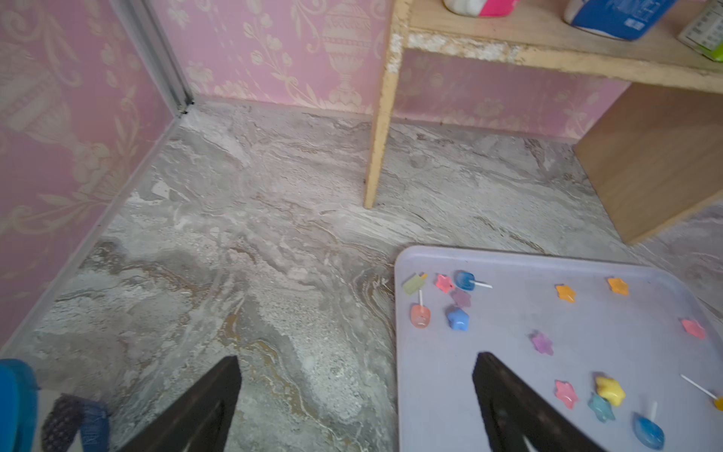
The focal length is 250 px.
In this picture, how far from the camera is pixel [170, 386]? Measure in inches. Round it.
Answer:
approx. 9 in
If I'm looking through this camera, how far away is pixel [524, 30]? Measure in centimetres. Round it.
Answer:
approx. 21 cm
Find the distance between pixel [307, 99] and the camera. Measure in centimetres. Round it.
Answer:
approx. 50 cm
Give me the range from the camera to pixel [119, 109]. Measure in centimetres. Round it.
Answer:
approx. 40 cm
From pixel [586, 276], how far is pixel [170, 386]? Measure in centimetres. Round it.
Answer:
approx. 49 cm
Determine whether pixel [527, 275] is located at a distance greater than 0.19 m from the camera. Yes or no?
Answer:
yes
